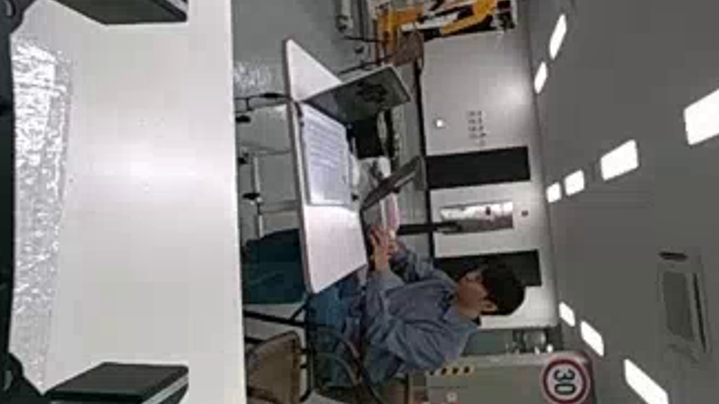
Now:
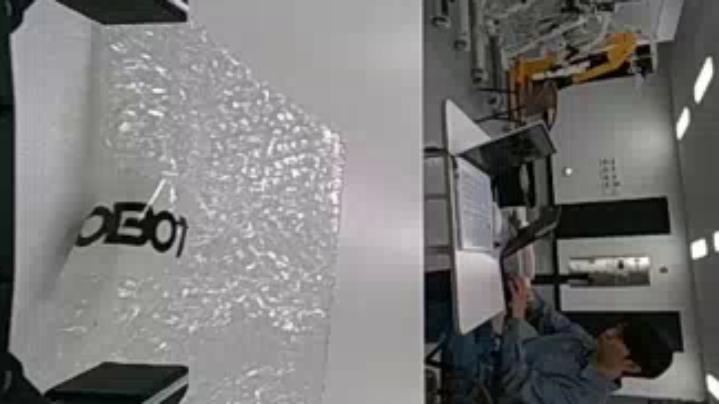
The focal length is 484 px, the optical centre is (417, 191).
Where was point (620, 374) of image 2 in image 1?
[478, 314]
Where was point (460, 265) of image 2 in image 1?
[309, 220]
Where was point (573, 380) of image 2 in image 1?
[436, 324]
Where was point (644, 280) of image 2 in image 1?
[508, 224]
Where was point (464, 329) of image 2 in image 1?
[318, 286]
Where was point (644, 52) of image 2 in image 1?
[505, 6]
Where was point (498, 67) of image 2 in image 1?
[364, 15]
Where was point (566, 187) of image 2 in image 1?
[437, 139]
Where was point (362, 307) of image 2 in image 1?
[131, 281]
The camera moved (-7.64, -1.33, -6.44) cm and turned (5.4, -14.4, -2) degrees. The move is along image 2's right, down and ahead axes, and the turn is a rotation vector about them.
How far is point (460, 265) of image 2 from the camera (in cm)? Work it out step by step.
Match in image 1: (309, 220)
Lens distortion: small
Without the rotation = (309, 220) rotated by (-5.4, 14.4, 2) degrees = (430, 264)
Disparity in x = 430 - 460 = -30 px
Pixels from centre = 430 - 417 = 13 px
Depth = (focal length × move right - pixels from centre × move ahead) / disparity = (484 × (-7.64) - 13 × (-6.44)) / (-30) = (-3697.76 - (-83.72)) / (-30) = -3614.04 / (-30) = 120.5 cm
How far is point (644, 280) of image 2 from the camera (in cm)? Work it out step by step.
Match in image 1: (508, 224)
Lens distortion: small
Without the rotation = (508, 224) rotated by (-5.4, 14.4, 2) degrees = (643, 281)
Disparity in x = 643 - 644 = -1 px, too small to triangulate
Depth by eye ≈ 738.7 cm
